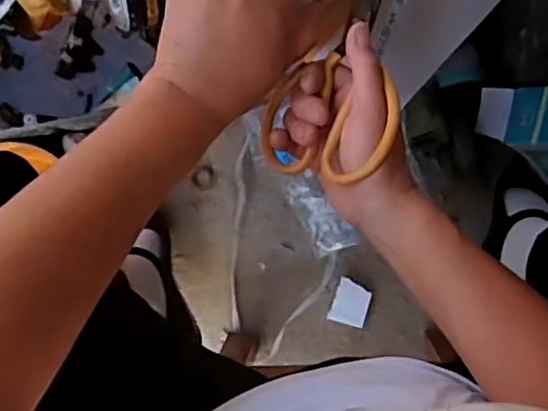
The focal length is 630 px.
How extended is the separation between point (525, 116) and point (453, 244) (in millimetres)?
373

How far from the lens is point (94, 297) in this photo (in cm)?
38.4

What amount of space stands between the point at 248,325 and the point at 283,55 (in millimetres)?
503

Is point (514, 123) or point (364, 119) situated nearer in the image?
point (364, 119)

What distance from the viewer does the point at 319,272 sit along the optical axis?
84.9 centimetres

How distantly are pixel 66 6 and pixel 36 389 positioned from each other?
0.579 m

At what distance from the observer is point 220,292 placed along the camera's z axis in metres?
0.867

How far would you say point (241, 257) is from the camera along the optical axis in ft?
2.839

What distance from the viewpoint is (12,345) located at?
1.085ft

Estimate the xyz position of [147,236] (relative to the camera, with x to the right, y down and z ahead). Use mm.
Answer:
(-152, 39, 810)

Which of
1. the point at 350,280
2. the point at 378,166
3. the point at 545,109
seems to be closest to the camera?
the point at 378,166

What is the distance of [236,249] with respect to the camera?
86.5 cm

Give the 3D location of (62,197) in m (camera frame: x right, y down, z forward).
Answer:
(-0.114, -0.004, 0.370)

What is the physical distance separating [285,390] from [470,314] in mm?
129

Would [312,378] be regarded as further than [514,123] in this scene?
No

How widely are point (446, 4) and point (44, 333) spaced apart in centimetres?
52.6

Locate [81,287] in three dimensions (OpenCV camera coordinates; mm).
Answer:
(-104, 46, 371)

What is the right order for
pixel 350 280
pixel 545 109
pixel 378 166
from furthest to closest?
pixel 350 280, pixel 545 109, pixel 378 166

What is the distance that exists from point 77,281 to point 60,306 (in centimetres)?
1.6

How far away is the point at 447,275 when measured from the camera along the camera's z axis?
15.88 inches

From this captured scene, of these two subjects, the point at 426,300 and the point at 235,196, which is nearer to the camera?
the point at 426,300

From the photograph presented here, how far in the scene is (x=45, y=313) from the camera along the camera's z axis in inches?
13.73

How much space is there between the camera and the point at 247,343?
2.755 ft
